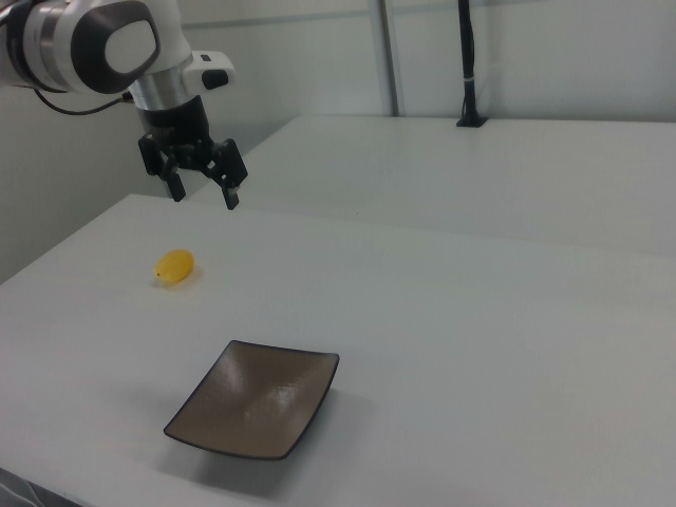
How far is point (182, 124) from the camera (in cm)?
80.5
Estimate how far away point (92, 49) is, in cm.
64.8
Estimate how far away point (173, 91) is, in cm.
77.1
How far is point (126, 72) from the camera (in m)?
0.68
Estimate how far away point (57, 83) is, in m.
0.69
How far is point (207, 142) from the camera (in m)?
0.84
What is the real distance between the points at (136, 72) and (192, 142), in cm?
15.3
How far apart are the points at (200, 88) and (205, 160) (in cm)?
10.1
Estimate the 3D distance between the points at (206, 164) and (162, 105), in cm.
10.9
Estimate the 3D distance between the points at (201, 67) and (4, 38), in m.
0.21
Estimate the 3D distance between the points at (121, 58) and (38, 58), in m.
0.09
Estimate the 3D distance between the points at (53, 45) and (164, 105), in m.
0.15
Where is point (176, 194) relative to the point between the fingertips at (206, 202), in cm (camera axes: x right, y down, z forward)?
-4.4, -1.1, 0.4
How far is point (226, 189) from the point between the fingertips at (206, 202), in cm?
6.1
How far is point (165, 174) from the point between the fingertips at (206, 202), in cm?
6.9
